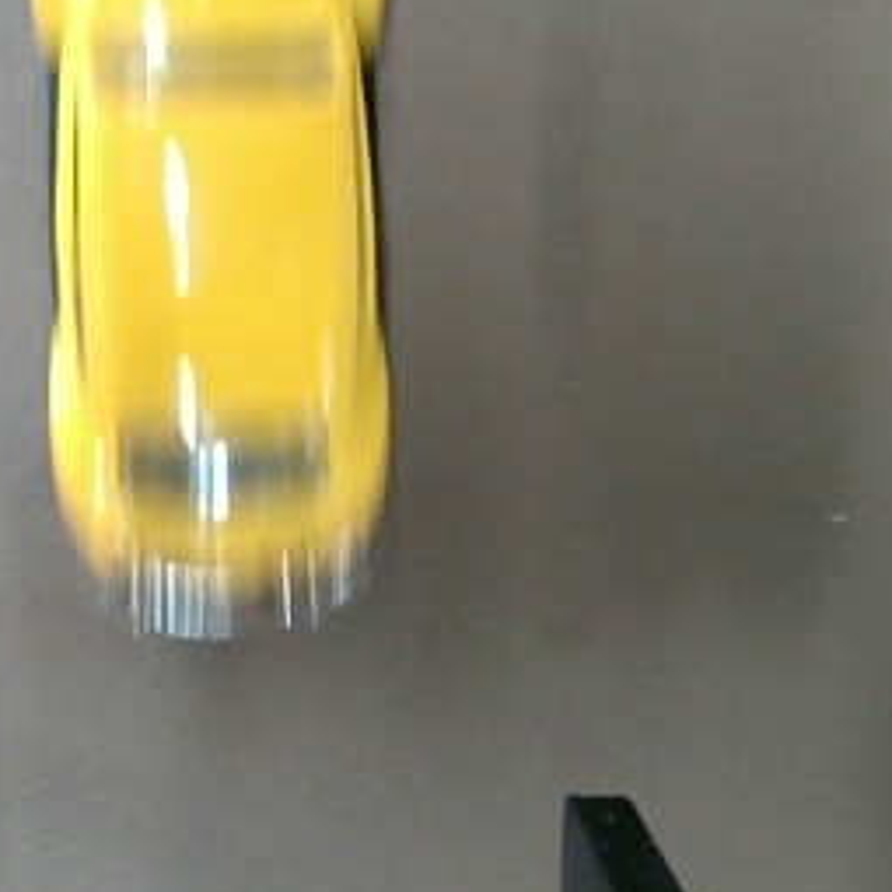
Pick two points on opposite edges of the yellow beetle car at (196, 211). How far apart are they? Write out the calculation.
Physical size: about 3.7 cm
Edges: (53, 218), (374, 204)
Size in the image = sqrt((374 - 53)^2 + (218 - 204)^2) = 321 px
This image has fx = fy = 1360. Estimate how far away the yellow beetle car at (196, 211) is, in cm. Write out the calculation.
Distance from the camera = focal length * physical size / size in the image = 1360 * 3.7 / 321 = 15.7 cm
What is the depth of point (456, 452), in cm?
20.0
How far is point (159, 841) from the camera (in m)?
0.20
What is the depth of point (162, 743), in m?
0.20
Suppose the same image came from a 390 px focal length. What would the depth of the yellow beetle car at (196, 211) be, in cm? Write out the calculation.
Distance from the camera = focal length * physical size / size in the image = 390 * 3.7 / 321 = 4.5 cm
